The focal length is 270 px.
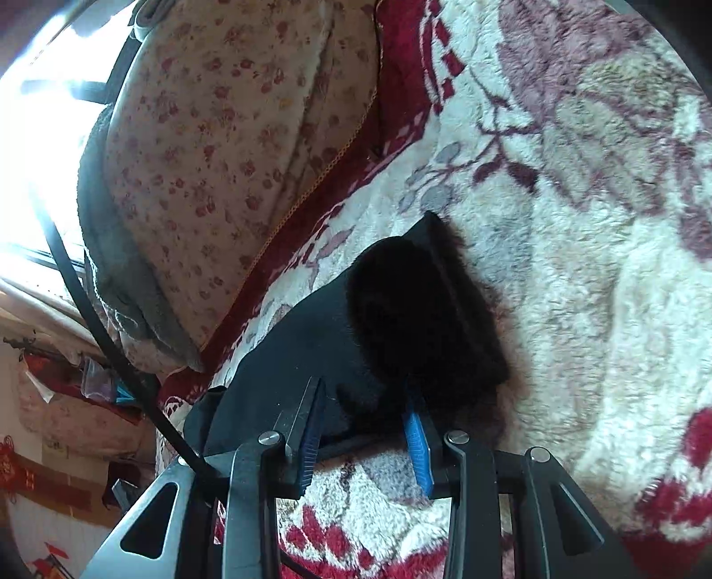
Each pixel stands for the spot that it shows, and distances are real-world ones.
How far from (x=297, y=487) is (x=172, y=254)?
0.629m

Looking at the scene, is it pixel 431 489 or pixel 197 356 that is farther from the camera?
pixel 197 356

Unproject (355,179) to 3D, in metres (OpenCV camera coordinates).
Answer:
(-0.004, -0.164, 0.302)

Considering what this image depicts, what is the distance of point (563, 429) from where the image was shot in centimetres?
7.8

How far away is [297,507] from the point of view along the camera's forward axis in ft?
0.585

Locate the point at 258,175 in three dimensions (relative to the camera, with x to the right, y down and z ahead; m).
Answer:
(-0.160, -0.223, 0.376)

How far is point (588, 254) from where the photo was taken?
0.293 feet

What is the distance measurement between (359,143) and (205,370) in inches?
26.80

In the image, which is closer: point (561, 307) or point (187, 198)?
point (561, 307)

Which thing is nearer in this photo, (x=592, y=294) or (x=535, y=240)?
(x=592, y=294)

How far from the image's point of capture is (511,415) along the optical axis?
3.78 inches

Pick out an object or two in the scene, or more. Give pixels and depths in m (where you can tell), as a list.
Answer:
- blanket (600,222)
- floral quilt (213,156): 0.375 m
- pants (400,321)

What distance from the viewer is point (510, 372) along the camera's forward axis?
103mm

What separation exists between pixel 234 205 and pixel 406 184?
0.338 meters

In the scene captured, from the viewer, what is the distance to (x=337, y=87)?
10.98 inches

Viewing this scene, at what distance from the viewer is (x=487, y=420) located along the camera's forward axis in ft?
0.337

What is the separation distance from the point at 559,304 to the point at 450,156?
0.483 ft

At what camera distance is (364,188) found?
0.265 metres
